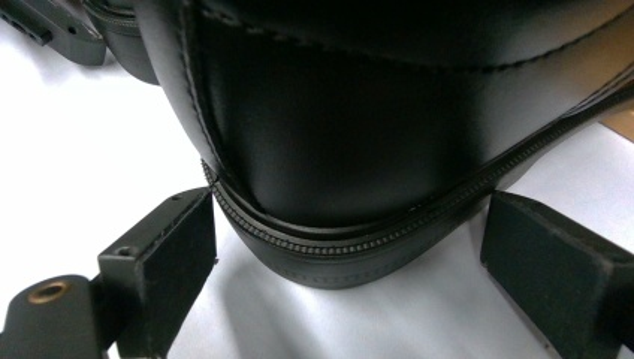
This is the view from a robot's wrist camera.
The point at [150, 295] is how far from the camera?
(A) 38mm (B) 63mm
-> B
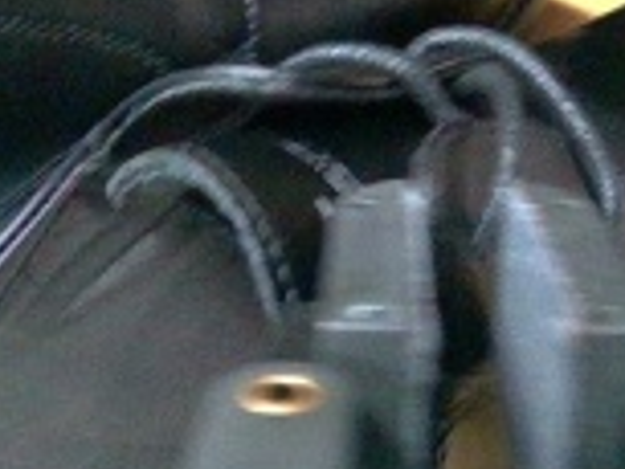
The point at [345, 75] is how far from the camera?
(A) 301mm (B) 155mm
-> B
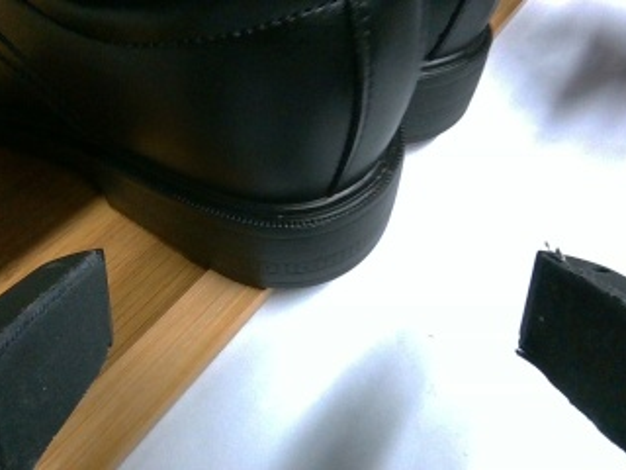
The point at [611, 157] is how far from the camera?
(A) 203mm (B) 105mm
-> A
